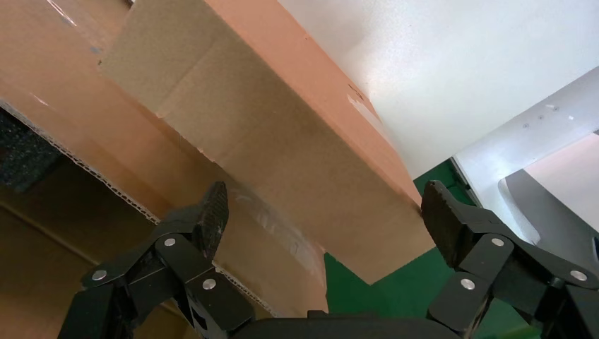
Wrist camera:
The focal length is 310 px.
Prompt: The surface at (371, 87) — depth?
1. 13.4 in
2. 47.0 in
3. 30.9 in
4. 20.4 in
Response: 1

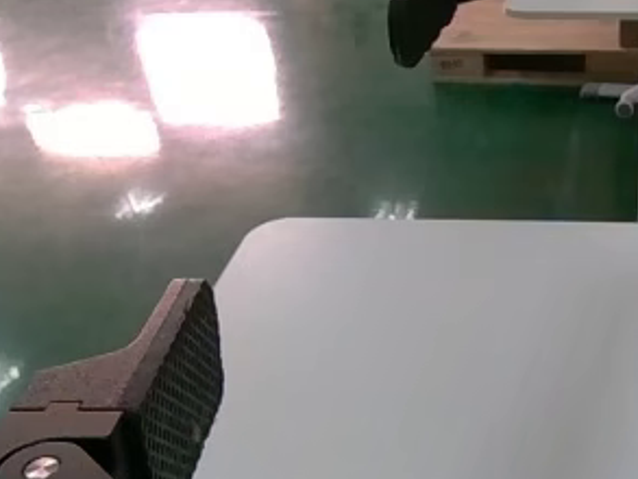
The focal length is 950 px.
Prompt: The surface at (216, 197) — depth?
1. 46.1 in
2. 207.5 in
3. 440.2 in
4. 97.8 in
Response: 4

